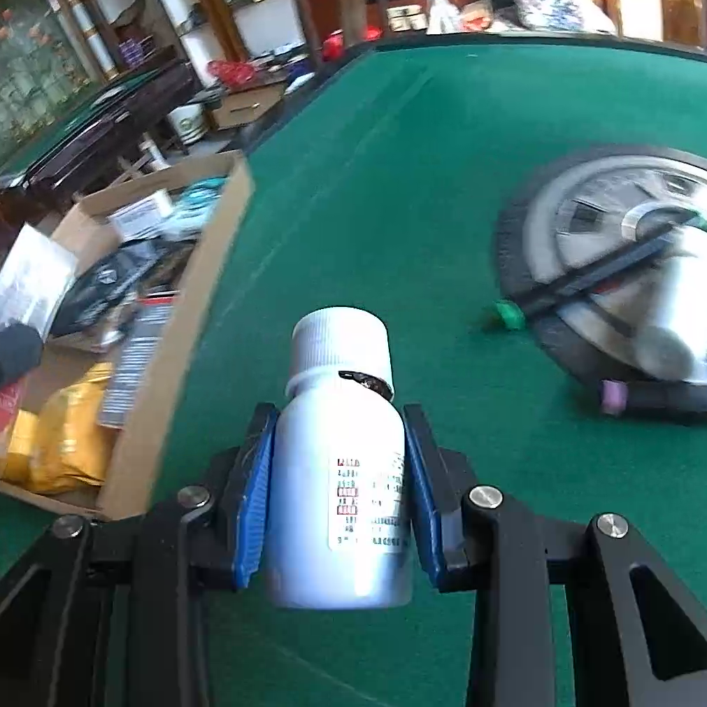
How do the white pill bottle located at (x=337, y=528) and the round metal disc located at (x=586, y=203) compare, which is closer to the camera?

The white pill bottle

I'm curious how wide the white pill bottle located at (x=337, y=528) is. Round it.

3 centimetres

